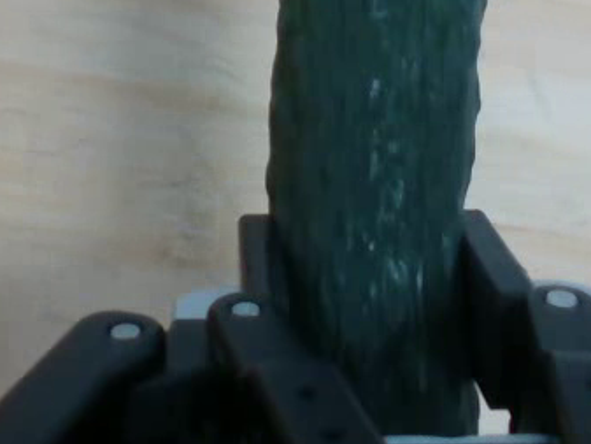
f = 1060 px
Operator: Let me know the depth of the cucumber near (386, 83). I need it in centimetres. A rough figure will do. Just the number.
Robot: 17
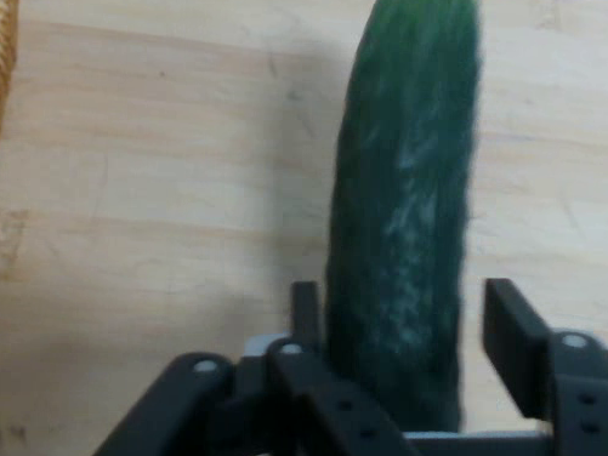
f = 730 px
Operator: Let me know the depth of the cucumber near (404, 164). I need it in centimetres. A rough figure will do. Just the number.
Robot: 17
